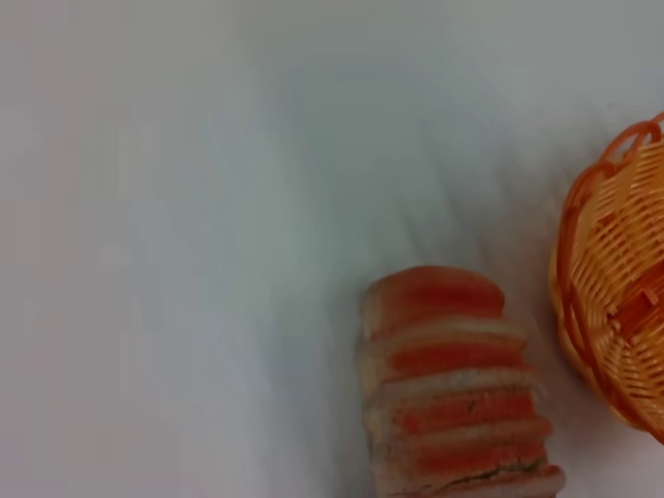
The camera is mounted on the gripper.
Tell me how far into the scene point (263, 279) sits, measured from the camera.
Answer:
Looks like 21.9 cm.
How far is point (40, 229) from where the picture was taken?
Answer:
19.9 cm from the camera.
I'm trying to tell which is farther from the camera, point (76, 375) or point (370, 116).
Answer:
Point (370, 116) is further.
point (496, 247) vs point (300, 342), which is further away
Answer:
Point (496, 247) is further away.
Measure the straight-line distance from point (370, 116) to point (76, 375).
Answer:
My estimate is 14.8 cm.
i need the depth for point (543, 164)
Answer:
Approximately 28.3 cm.
